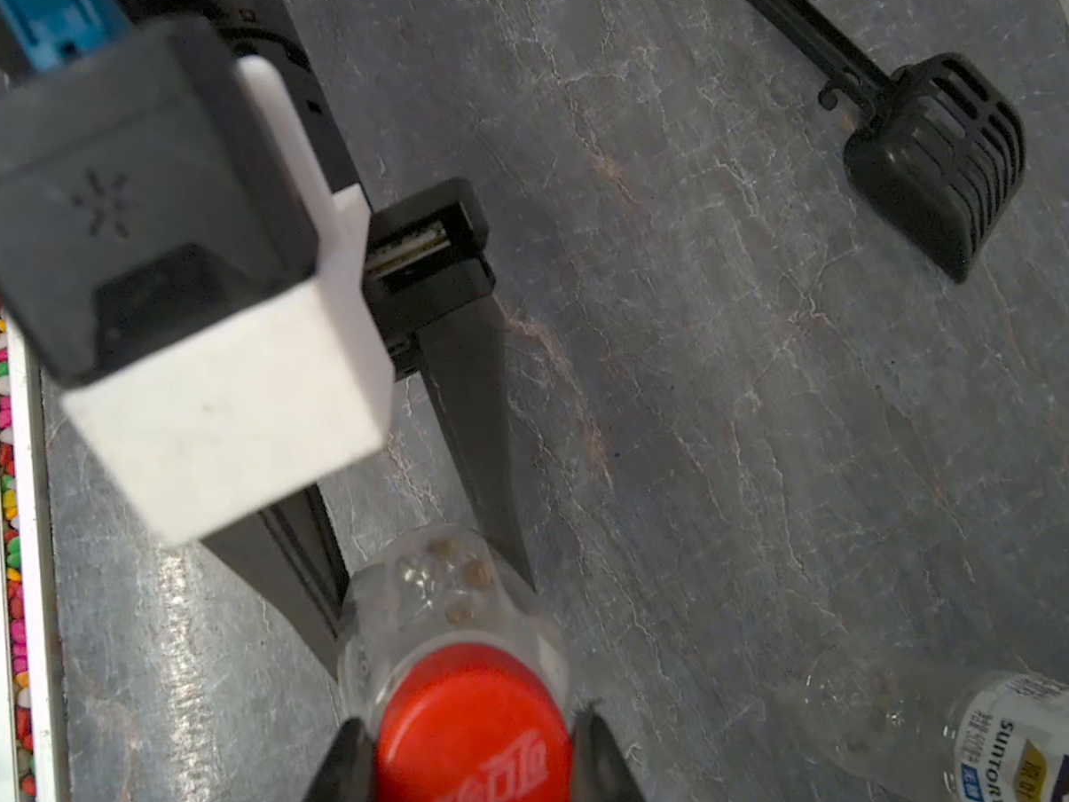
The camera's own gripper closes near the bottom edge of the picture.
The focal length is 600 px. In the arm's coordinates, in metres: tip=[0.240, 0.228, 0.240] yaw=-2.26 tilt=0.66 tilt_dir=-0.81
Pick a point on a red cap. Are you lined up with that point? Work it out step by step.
Red cap: pixel (472, 787)
Going straight down, the gripper lands at: (467, 759)
Offset right in the image ≈ -0.001 m
Offset up in the image ≈ -0.001 m
Image right, in the arm's axes = (cos(yaw), sin(yaw)) = (cos(-2.26), sin(-2.26)) = (-0.636, -0.772)
Image up, in the arm's axes = (-sin(yaw), cos(yaw)) = (0.772, -0.636)
Move = offset right × image right + offset up × image up = -0.001 × (-0.636, -0.772) + (-0.001) × (0.772, -0.636) = (0.000, 0.001) m
New position = tip + move = (0.240, 0.228) + (0.000, 0.001) = (0.240, 0.229) m
Distance to move = √(0.000² + 0.001²) = 0.001 m
Lined up (within 0.02 m)? 0.001 < 0.02, so yes
